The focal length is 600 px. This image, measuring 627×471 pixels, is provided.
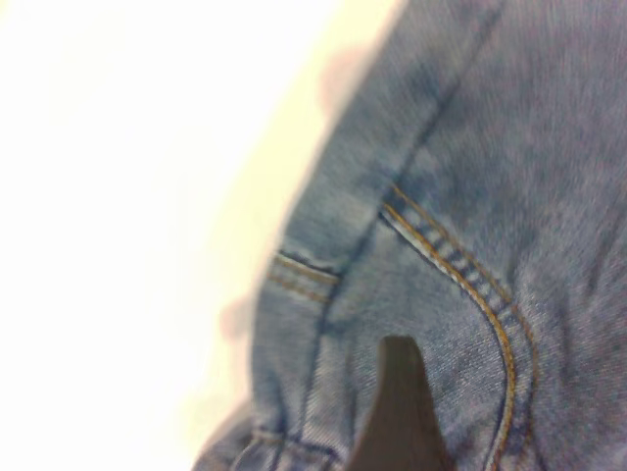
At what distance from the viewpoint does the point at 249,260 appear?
9.77 inches

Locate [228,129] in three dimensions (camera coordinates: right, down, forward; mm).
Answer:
(-37, -46, 246)

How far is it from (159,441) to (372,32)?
19.1 cm

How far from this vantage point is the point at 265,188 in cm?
24.5

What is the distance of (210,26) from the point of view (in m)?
0.244

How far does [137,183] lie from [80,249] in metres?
0.039

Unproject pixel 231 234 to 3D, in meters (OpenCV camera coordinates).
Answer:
(-0.036, -0.003, 0.249)

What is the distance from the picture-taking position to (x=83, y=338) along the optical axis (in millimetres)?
262

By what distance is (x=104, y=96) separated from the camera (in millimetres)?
253

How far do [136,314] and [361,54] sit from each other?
5.61 inches

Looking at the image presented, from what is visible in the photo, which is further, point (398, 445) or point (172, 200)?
point (172, 200)

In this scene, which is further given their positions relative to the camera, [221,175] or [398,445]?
[221,175]

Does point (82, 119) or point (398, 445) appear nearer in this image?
point (398, 445)

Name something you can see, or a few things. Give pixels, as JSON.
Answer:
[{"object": "denim", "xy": [470, 196]}]

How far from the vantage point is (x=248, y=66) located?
0.243 metres

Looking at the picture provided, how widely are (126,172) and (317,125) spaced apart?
3.28 inches

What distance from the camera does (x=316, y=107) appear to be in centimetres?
24.0

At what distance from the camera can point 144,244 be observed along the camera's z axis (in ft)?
0.835
